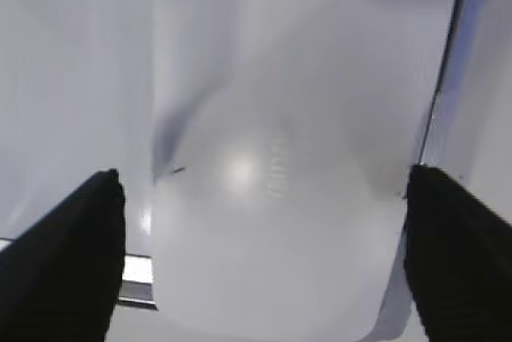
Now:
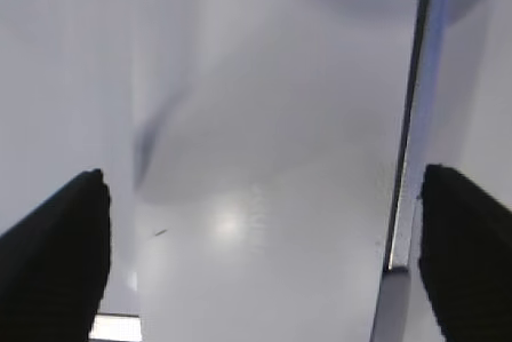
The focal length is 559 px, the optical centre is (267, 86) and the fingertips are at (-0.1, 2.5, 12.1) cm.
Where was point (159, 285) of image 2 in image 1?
[173, 238]
